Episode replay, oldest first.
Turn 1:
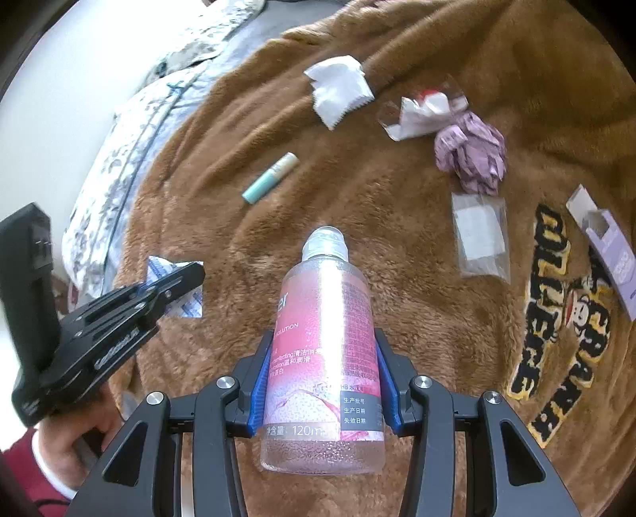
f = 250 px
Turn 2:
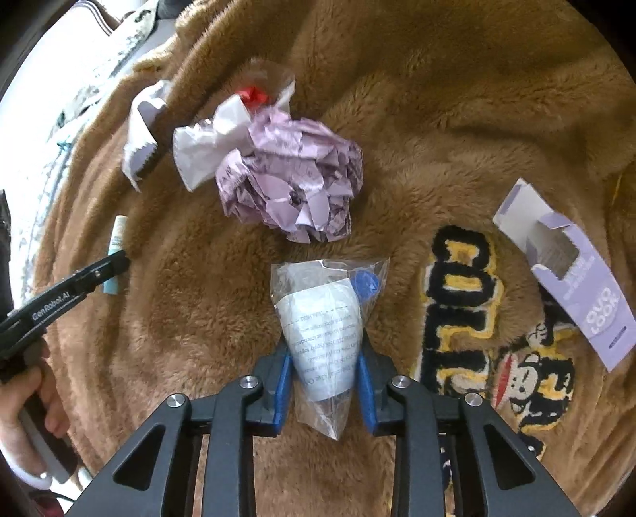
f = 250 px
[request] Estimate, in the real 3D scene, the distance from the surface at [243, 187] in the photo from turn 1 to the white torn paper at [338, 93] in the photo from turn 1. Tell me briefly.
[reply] It's about 14.8cm.
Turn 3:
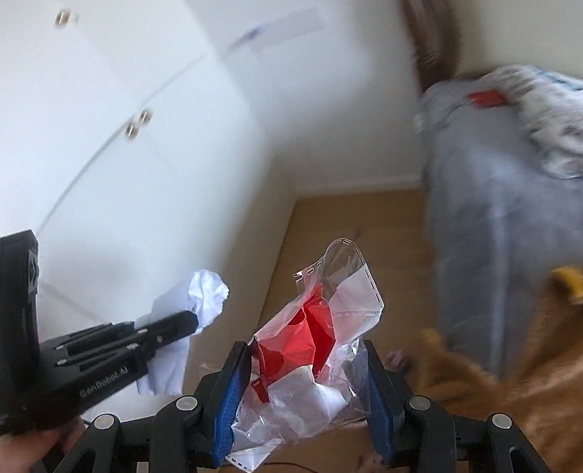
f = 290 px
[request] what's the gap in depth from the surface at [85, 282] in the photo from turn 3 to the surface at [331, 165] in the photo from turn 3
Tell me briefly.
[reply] It's 72.2cm deeper.
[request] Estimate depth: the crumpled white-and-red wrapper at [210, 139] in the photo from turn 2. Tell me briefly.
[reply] Somewhere near 9.8cm.
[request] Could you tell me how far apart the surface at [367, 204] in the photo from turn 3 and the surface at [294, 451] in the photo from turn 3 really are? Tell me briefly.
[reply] Looks like 98.9cm.
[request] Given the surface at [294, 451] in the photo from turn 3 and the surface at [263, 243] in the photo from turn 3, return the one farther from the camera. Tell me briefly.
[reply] Looks like the surface at [263, 243] in the photo from turn 3.
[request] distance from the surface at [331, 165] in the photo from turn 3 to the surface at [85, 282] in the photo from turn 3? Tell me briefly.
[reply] Around 101.1cm.
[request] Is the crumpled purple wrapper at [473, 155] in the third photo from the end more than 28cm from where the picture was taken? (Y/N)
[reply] N.
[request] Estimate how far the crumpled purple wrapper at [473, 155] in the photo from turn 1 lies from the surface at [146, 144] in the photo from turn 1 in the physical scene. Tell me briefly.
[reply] It comes to 60.7cm.
